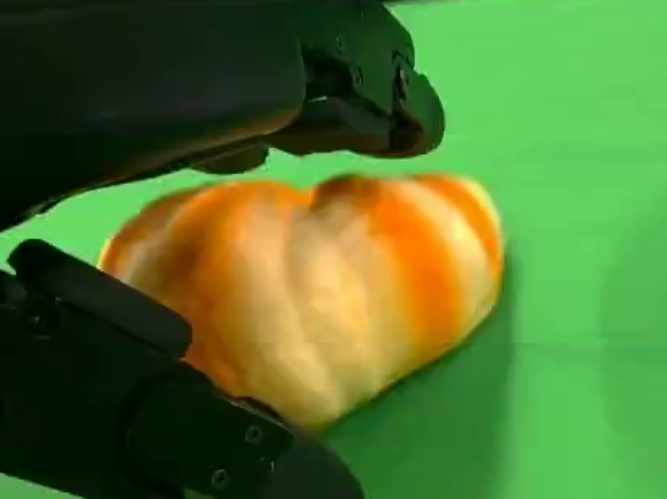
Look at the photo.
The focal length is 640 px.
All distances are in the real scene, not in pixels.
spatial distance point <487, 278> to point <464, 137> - 12.4 cm
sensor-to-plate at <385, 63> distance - can't see any plate
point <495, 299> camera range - 16.5 cm
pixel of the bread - <318, 291>
